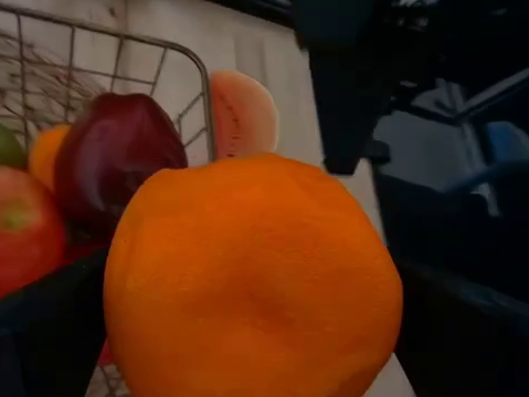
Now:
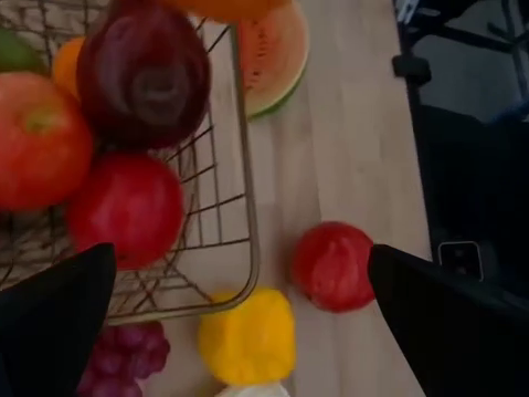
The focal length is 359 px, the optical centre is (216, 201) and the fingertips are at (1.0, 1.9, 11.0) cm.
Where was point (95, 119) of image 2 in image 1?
[69, 212]
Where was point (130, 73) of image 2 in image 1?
[109, 172]
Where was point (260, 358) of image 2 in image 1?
out of view
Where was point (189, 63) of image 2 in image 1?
[167, 160]
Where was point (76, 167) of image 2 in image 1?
[47, 264]
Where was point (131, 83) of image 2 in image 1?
[109, 181]
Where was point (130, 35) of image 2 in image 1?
[111, 138]
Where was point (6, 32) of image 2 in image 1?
out of view
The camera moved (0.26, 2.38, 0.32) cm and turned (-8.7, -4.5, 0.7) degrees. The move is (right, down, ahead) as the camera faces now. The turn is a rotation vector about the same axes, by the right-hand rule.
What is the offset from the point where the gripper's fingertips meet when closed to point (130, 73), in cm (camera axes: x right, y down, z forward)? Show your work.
Match in image 1: (109, 172)
Lens distortion: small
With the camera's turn undone = (109, 172) rotated by (8.7, 4.5, -0.7) degrees = (136, 118)
Shift in y = 118 − 73 = 45 px
Pixels from centre = 118 − 201 = -83 px
Depth = (focal length × move down − pixels from centre × move ahead) / shift = (359 × 2.38 − (-83) × 0.32) / 45 = (854.42 − (-26.56)) / 45 = 880.98 / 45 = 19.6 cm
Right of the camera = (x − centre x) × depth / focal length = (130 − 216) × 19.6 / 359 = -4.7 cm
Down from the camera = (y − centre y) × depth / focal length = (73 − 201) × 19.6 / 359 = -7.0 cm
Offset = (right, down, depth) − fingertips = (-4.7, -7.0, 19.6) − (1.0, 1.9, 11.0) = (-5.7, -8.9, 8.6) cm
Between the fingers? no
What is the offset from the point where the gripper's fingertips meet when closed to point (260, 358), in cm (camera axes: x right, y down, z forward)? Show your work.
Match in image 1: out of view, so can't triangulate
Estimated depth ≈ 25.1 cm
Right of the camera = (x − centre x) × depth / focal length = (260 − 216) × 25.1 / 359 = 3.1 cm
Down from the camera = (y − centre y) × depth / focal length = (358 − 201) × 25.1 / 359 = 11.0 cm
Offset = (right, down, depth) − fingertips = (3.1, 11.0, 25.1) − (1.0, 1.9, 11.0) = (2.1, 9.1, 14.1) cm
Between the fingers? no
